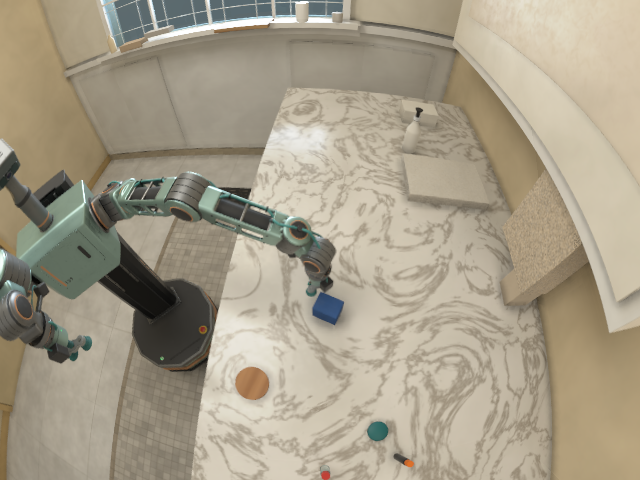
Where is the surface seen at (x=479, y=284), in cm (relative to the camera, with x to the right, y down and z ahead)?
(58.3, 16.3, 91.0)

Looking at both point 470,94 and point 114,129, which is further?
point 114,129

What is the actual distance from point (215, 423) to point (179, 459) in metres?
1.10

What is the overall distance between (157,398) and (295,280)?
1.38 m

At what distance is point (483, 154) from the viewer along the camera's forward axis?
52.36 inches

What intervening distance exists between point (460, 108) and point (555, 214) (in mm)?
1304

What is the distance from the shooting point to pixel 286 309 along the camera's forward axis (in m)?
0.86

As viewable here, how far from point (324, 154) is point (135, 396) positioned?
6.192ft

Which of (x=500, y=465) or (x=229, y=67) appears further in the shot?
(x=229, y=67)

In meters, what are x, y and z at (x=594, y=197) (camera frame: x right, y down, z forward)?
(0.614, -0.095, 0.413)

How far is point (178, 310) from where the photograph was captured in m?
1.48

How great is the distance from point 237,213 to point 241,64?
183.9cm

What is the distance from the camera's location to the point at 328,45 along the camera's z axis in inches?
65.93

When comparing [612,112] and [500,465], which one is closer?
[612,112]

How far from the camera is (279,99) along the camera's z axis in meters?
2.10

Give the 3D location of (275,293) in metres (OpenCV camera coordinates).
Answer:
(-0.144, 0.173, 0.893)

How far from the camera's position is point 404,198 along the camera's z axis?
1126 mm

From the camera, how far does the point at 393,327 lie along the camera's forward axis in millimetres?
833

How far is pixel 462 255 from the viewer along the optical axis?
3.206ft

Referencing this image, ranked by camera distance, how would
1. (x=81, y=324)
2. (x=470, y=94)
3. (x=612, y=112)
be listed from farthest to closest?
(x=81, y=324) > (x=470, y=94) > (x=612, y=112)

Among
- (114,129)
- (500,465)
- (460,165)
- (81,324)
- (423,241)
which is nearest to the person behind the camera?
(500,465)

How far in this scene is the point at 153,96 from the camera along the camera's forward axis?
202.3 cm

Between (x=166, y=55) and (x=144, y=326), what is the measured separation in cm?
204.8
